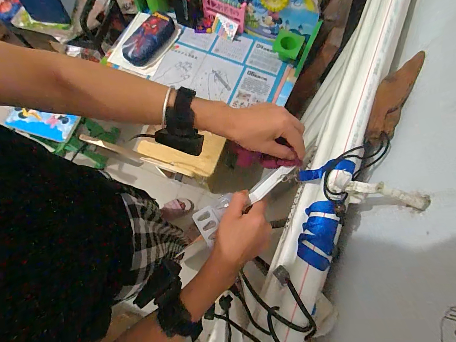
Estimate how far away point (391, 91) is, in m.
0.30
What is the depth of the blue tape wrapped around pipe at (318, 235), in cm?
26.4
